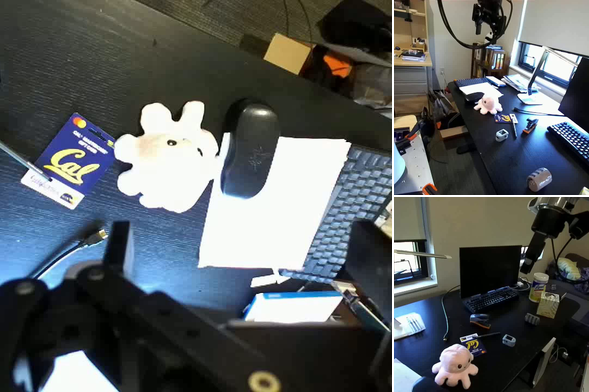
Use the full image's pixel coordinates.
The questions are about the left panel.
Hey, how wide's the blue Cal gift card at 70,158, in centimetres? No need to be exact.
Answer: 9 centimetres
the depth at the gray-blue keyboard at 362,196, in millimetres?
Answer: 752 millimetres
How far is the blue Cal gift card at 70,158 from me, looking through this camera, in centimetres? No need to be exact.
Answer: 59 centimetres
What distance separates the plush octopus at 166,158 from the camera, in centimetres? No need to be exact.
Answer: 54 centimetres
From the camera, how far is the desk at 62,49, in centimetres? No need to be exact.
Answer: 51 centimetres
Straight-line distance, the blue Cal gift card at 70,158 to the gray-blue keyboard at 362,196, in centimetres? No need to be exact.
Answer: 54 centimetres
